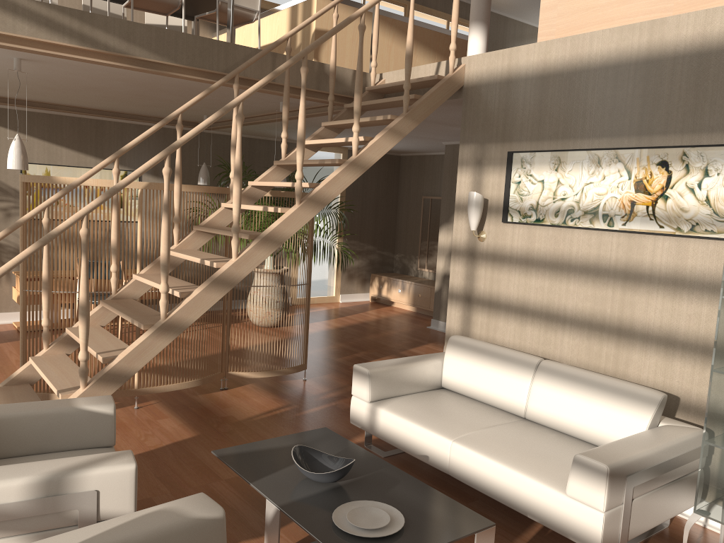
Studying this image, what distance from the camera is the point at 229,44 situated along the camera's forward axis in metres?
4.63

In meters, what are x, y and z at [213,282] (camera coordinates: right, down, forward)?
(-0.86, 0.06, 3.63)

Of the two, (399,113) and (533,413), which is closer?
(533,413)

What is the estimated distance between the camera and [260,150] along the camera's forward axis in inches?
343

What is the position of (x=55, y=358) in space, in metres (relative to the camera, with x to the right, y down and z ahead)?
(-1.92, 0.55, 3.93)

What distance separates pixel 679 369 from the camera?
11.3 feet

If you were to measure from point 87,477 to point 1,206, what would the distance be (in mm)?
5704

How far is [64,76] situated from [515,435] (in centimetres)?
449

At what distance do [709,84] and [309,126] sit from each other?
4590 millimetres

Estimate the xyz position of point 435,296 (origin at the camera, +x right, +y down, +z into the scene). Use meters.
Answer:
(0.96, 0.33, 8.16)

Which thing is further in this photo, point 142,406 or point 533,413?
point 142,406

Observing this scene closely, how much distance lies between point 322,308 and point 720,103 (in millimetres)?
6591

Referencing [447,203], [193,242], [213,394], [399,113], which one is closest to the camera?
[193,242]

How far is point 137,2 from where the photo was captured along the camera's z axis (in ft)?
17.3

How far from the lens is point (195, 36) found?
14.6 feet

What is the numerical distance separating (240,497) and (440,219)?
5351 millimetres

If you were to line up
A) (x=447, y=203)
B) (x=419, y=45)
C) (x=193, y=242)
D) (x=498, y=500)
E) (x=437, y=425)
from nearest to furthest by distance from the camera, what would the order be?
(x=498, y=500) → (x=437, y=425) → (x=193, y=242) → (x=419, y=45) → (x=447, y=203)

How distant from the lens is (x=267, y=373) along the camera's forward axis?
17.1 feet

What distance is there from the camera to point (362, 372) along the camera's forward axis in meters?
3.87

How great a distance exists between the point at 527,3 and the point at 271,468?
32.8ft

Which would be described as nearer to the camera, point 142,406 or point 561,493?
point 561,493

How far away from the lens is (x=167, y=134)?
311 inches

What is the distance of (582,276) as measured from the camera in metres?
3.90
